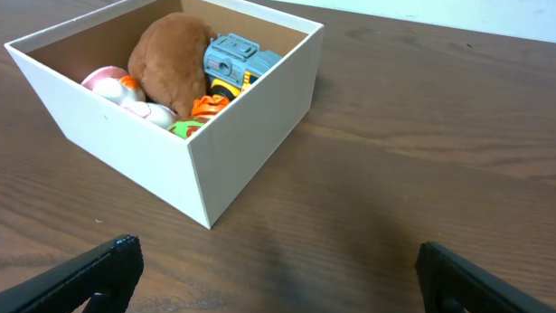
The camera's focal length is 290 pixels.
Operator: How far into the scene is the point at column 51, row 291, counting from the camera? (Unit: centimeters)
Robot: 6.2 centimeters
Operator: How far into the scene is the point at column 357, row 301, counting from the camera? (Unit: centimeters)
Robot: 21.0 centimeters
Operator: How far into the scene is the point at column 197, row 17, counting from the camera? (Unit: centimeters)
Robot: 30.1 centimeters
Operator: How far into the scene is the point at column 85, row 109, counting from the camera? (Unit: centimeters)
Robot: 21.2 centimeters
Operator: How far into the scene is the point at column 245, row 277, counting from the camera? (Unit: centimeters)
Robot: 21.7 centimeters
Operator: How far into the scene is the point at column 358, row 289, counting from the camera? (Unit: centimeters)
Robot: 21.6 centimeters
